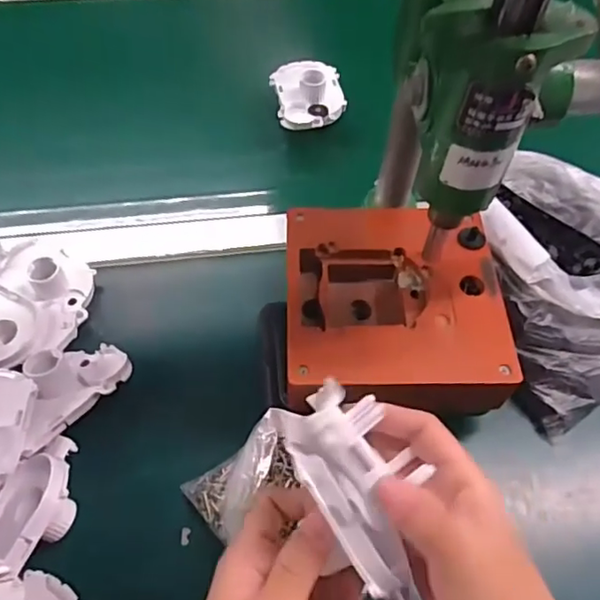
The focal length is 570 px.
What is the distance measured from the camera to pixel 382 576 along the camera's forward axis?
9.55 inches

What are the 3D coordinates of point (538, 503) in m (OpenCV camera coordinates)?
(0.164, 0.140, 0.394)

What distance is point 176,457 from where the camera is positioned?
15.98 inches

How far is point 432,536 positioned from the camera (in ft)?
0.76

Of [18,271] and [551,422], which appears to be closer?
[551,422]

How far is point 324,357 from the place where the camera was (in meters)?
0.38

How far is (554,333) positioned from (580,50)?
0.22 m

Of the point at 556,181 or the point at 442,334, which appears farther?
the point at 556,181

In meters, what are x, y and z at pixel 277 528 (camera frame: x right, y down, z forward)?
(-0.011, 0.110, 0.277)

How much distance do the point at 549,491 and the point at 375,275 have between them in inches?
7.63

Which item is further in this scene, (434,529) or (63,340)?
(63,340)

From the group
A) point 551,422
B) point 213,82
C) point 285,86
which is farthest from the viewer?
point 213,82

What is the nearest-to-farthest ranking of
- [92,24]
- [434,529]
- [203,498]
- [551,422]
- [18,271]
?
[434,529]
[203,498]
[551,422]
[18,271]
[92,24]

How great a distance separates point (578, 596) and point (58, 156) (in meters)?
1.59

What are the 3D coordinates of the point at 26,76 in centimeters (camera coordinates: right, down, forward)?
(-69.0, -56.3, 144.8)

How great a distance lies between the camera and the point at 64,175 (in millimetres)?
1617

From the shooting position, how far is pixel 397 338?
1.278ft

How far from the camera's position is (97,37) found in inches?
59.74

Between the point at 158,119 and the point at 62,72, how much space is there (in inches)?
11.62

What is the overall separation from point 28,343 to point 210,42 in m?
1.43

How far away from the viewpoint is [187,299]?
49.2 cm

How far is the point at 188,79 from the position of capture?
1688 mm

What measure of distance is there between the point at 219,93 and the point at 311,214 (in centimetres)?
141.2
